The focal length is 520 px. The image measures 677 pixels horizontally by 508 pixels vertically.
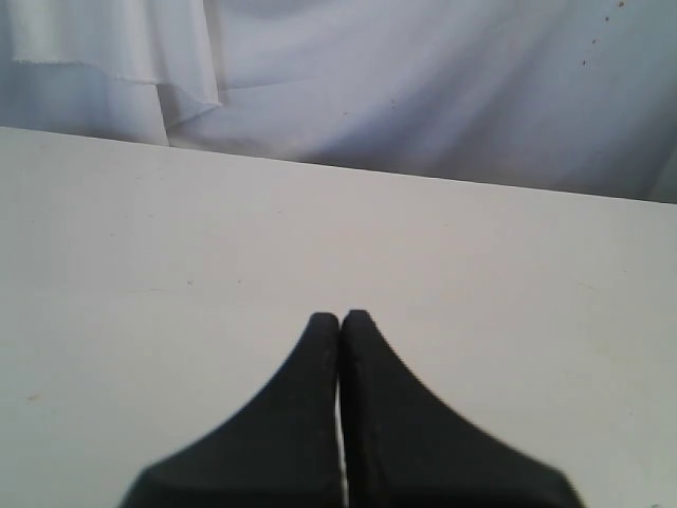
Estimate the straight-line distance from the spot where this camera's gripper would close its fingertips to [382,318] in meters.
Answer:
0.32

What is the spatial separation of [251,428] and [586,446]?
337 mm

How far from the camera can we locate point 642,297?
48.4cm

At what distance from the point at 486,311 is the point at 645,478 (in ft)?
0.54

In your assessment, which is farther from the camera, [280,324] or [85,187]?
[85,187]

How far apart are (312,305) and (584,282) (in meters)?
0.26

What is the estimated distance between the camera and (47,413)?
0.33 meters

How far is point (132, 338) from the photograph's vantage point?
1.283 feet

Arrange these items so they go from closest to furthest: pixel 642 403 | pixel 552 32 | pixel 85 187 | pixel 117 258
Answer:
pixel 642 403 → pixel 117 258 → pixel 85 187 → pixel 552 32

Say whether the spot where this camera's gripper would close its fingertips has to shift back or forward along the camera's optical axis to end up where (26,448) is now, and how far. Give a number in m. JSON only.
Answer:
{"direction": "forward", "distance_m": 0.187}

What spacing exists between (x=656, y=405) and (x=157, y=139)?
0.74m

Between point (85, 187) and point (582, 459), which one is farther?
point (85, 187)

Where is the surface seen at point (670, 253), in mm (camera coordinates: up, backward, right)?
(-24, -560, 355)

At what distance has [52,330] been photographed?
392 mm

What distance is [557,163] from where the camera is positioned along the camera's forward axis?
86.5 centimetres

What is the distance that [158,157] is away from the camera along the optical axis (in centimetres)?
68.1

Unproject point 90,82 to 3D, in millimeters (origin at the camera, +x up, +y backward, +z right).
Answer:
(223, -790, -370)

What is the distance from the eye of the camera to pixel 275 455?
0.06 meters

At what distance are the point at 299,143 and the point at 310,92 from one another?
8.5 cm

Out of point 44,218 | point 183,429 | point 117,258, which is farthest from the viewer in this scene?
point 44,218

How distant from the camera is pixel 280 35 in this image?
31.10 inches

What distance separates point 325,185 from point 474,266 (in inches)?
8.69

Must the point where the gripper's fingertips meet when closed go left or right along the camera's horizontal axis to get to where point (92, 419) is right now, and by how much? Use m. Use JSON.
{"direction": "left", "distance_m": 0.153}

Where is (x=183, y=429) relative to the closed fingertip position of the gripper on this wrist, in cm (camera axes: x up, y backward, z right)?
(-9.1, -20.5, -9.6)

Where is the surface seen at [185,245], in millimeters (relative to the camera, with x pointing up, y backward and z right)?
(-14, -504, -146)

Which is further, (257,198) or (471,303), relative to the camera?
(257,198)

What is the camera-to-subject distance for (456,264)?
1.675ft
